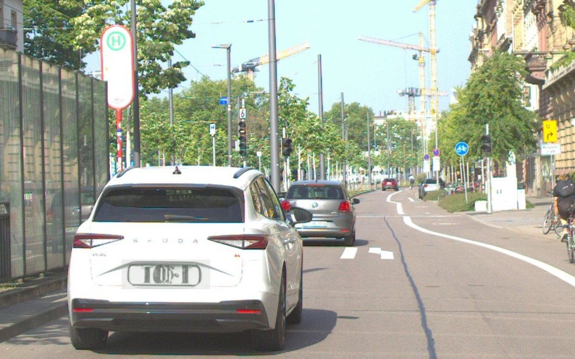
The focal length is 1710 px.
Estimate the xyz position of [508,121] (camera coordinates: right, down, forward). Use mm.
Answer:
(9969, -2585, 76880)

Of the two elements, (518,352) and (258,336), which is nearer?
(258,336)

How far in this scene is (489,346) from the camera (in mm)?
15444

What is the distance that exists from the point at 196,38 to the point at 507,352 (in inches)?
690

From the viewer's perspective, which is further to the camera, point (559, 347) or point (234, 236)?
point (559, 347)

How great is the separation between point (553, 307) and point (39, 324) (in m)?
6.52

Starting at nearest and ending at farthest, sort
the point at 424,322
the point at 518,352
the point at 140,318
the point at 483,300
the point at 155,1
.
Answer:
1. the point at 140,318
2. the point at 518,352
3. the point at 424,322
4. the point at 483,300
5. the point at 155,1

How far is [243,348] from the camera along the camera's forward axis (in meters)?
13.1

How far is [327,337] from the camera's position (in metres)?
16.0

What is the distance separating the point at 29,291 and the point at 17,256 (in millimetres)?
456

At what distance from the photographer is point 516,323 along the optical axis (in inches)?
703

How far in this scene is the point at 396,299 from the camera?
68.7 ft

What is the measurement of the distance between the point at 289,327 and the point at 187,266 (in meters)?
1.11

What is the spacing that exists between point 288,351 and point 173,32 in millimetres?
18022

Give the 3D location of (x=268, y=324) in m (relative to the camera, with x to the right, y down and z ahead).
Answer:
(-0.15, 1.13, 13.30)

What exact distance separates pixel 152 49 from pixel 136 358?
56.8ft

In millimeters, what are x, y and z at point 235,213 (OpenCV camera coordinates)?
(-409, 266, 13361)

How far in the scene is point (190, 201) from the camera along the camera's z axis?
44.1ft

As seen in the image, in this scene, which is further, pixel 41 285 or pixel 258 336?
pixel 41 285

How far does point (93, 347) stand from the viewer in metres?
13.6

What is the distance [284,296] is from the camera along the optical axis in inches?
536

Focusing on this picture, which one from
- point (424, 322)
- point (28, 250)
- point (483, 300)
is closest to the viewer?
point (424, 322)

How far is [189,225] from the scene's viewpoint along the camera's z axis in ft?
43.6
